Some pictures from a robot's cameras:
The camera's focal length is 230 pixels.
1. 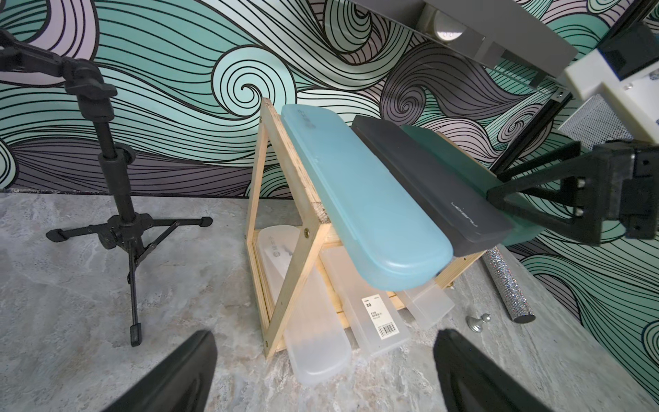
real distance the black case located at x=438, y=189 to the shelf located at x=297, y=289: 163 mm
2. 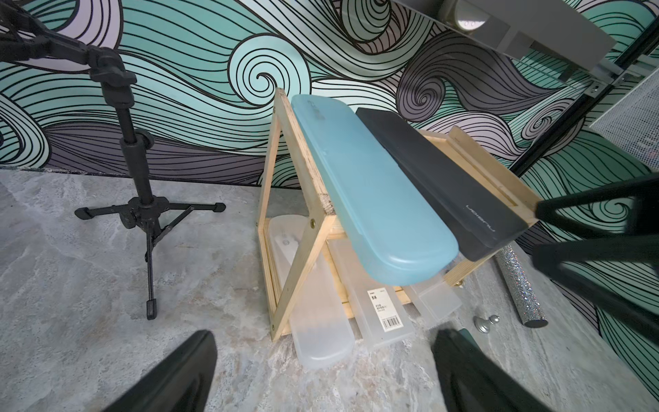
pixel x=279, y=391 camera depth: 270 mm
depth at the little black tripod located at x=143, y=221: 284 mm
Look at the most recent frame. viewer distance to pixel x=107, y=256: 306 mm
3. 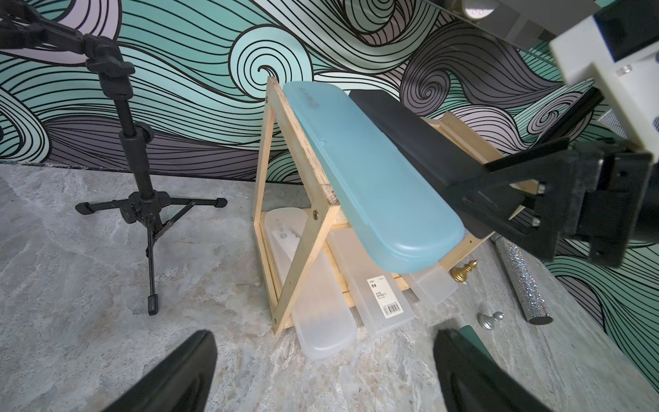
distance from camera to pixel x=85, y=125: 355 mm
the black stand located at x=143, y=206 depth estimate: 278 mm
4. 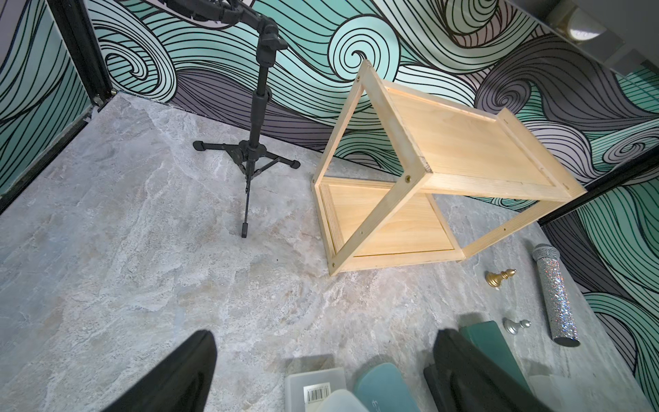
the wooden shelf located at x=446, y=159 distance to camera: 262 mm
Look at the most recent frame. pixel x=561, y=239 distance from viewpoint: 713 mm
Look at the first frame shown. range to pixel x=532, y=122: 662 mm
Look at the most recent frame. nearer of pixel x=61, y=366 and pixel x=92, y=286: pixel x=61, y=366
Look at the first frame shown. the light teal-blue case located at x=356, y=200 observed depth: 174 mm
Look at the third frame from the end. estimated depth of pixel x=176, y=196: 401 mm
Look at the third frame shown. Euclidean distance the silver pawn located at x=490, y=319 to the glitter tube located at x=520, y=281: 140 mm
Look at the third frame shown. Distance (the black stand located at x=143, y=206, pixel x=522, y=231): 388 mm
